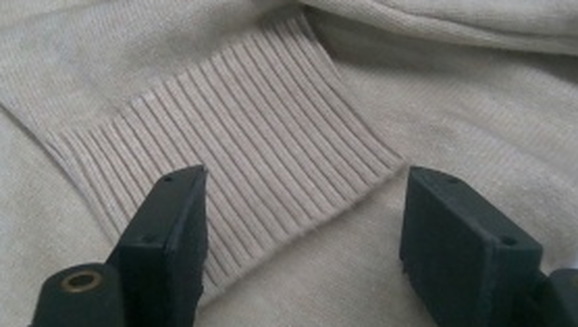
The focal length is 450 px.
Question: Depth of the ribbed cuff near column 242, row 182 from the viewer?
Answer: roughly 116 millimeters

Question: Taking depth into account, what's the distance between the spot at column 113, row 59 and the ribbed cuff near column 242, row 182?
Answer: roughly 57 millimeters

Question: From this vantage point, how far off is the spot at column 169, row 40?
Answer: roughly 133 millimeters

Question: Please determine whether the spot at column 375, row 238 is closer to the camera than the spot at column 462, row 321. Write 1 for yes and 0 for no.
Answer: 0

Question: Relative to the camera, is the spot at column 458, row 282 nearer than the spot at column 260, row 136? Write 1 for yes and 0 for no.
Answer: 1

